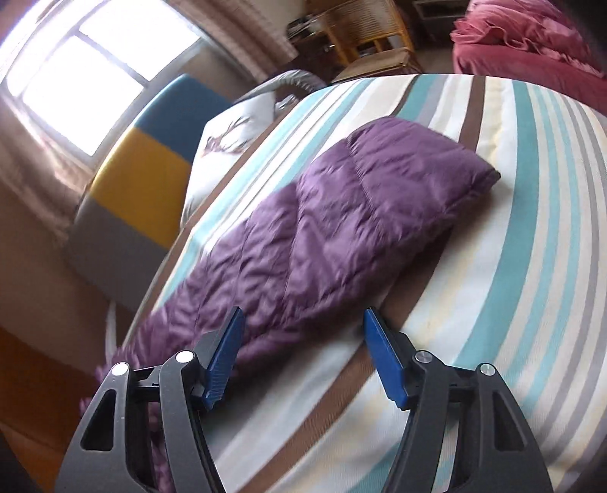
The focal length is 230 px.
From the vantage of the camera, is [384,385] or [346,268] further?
[346,268]

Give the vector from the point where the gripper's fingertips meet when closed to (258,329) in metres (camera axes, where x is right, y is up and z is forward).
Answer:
(-0.028, -0.008, 0.001)

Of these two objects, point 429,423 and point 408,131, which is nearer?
point 429,423

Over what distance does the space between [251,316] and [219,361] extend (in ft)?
0.181

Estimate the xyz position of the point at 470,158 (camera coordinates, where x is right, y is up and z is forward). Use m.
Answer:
(0.092, 0.052, 0.098)

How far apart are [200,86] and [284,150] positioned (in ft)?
3.281

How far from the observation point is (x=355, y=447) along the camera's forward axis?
80mm

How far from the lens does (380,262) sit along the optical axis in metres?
0.109

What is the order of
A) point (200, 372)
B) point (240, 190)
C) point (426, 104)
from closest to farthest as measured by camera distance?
point (200, 372) < point (426, 104) < point (240, 190)

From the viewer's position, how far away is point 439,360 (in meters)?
0.067

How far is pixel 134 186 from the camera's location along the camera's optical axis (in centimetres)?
77.1

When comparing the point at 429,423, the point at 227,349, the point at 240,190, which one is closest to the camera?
the point at 429,423

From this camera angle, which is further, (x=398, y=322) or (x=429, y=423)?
(x=398, y=322)

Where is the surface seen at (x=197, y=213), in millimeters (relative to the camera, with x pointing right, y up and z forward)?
(-160, 59, 319)

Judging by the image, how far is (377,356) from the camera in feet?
0.292

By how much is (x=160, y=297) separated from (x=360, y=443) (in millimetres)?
300

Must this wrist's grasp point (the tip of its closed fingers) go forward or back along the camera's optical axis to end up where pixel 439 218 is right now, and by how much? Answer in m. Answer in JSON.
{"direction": "back", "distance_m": 0.031}

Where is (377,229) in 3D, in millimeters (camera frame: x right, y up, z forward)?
(36, 12, 113)

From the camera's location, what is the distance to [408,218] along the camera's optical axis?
106mm

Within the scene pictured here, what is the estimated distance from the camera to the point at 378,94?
205 millimetres

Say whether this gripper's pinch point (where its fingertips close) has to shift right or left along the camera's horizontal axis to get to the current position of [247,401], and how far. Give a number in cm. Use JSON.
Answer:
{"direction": "left", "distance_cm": 3.8}

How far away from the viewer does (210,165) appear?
0.578 metres

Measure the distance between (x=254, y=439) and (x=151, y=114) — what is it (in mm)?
1174

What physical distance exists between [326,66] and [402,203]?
4.872ft

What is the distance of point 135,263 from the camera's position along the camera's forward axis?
0.824 m

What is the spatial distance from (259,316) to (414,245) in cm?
9.3

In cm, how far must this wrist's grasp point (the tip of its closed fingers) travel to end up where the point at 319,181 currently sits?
9.7
